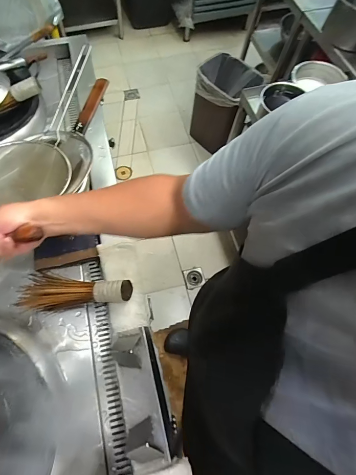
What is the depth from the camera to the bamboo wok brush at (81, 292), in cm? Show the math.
Opposite edges: (21, 292), (132, 291)
Real size across the view ~ 28.7 cm
Size in the image = sqrt((132 - 21)**2 + (292 - 291)**2) = 111 px
Focal length ~ 290 px
Depth = focal length * real size / size in the image = 290 * 28.7 / 111 = 75.0 cm
